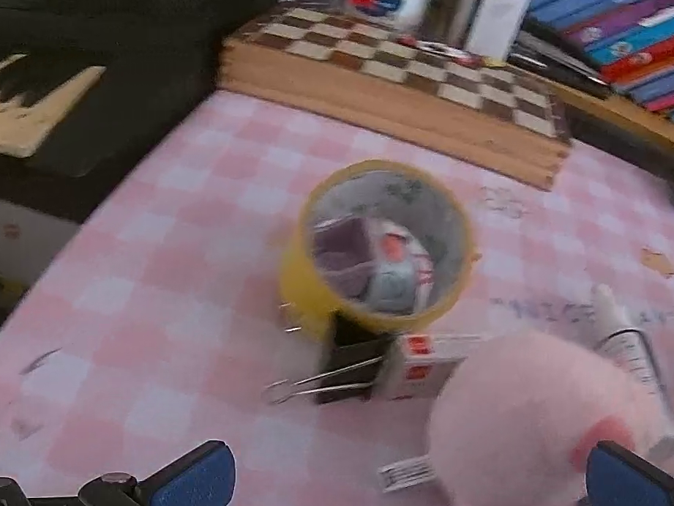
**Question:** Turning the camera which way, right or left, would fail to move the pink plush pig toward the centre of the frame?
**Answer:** left

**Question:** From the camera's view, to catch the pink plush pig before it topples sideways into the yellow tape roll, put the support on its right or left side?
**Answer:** left

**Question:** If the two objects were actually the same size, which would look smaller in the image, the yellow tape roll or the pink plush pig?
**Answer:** the yellow tape roll

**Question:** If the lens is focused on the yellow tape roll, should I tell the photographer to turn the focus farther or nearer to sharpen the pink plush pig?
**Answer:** nearer

